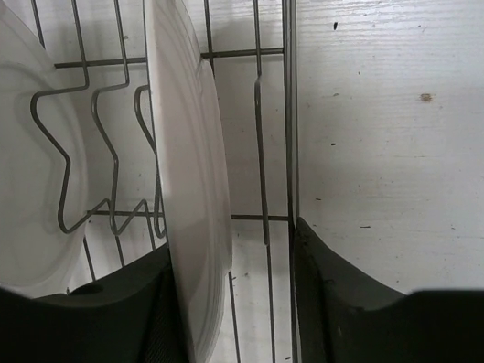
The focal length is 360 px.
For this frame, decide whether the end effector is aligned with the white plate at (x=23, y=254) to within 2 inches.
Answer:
Nope.
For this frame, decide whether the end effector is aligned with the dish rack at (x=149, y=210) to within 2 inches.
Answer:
Nope.
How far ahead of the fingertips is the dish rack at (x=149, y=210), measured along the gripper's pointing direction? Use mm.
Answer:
87 millimetres.
